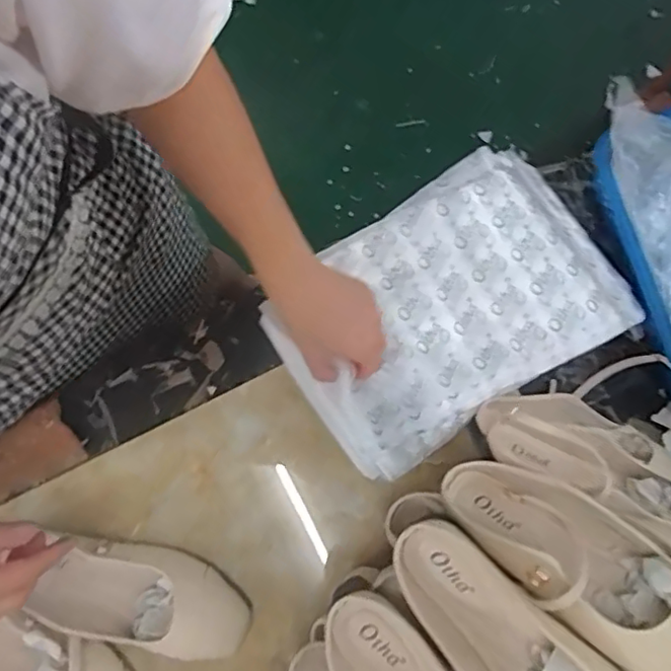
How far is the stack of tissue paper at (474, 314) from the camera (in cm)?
59.2
